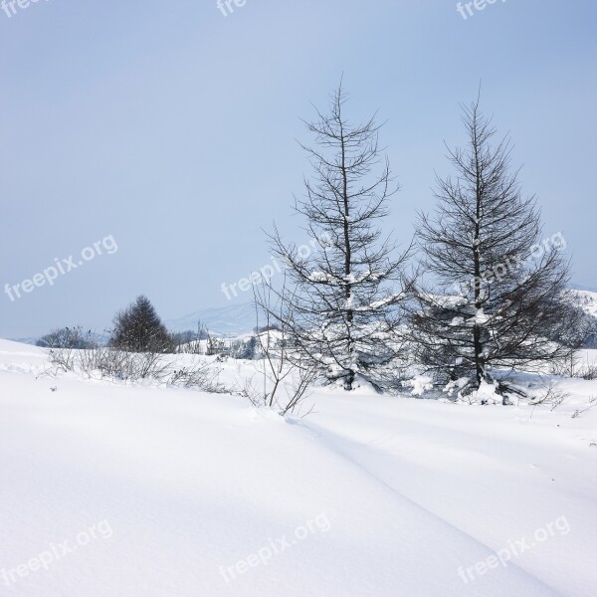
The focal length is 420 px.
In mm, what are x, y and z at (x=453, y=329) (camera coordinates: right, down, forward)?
(4011, 812, 10977)

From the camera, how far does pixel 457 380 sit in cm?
1126

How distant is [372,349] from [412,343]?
5.01 ft

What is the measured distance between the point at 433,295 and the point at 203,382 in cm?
642

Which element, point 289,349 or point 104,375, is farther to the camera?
point 289,349

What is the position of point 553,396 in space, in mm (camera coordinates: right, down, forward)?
(6051, 2324, 10039)

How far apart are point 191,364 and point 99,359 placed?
416 centimetres

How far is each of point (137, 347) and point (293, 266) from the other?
4.38m

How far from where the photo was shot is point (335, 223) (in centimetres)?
1118

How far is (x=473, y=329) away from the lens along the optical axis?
1068 cm

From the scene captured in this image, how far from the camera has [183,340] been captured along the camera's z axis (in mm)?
34375

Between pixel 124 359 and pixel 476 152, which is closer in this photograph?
pixel 124 359

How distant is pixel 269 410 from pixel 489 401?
25.8 ft

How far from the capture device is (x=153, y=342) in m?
9.19

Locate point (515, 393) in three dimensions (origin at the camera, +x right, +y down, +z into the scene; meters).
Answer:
(5.66, 2.47, 11.02)

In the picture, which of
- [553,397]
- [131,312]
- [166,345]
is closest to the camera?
[553,397]

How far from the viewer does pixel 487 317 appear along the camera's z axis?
34.0ft

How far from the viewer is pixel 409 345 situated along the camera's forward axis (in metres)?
11.4

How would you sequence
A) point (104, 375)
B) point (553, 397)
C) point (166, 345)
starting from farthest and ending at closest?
point (166, 345) → point (553, 397) → point (104, 375)

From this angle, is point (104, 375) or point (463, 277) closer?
point (104, 375)

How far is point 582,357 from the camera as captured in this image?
22375 mm

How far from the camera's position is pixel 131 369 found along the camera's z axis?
289 inches

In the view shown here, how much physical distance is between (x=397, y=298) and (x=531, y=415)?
422 centimetres
